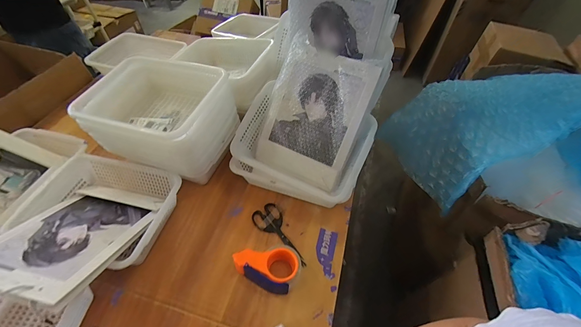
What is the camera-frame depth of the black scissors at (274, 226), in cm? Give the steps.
Edges: (252, 212), (306, 266)
True span parallel to the image plane ≈ 20.2 cm
Span in pixels = √((306 − 252)² + (266 − 212)²) = 76 px
Focal length ≈ 270 px
Depth = focal length × true span / span in pixels = 270 × 20.2 / 76 = 71.8 cm
